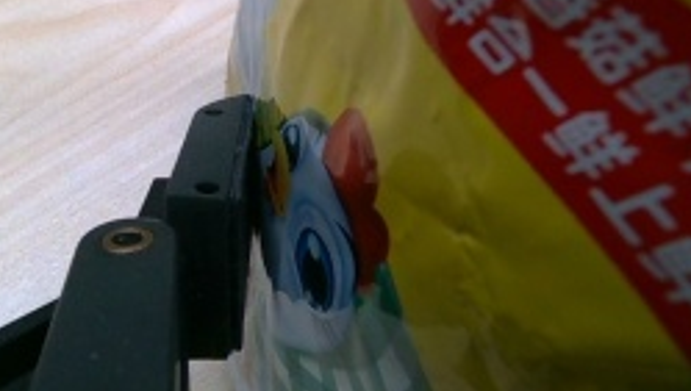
**Question:** Q: distance between the point at (67, 87) and the point at (389, 81)? Give it in mm.
**Answer:** 138 mm

**Question:** How far from the camera would you say the point at (220, 70) is? Give it in mm.
**Answer:** 183 mm

**Question:** Can you see whether the point at (154, 289) or the point at (67, 87) is farther from the camera?
**Answer:** The point at (67, 87)

**Question:** What's the camera depth reading for the point at (389, 81)? Give it in mm.
**Answer:** 60 mm

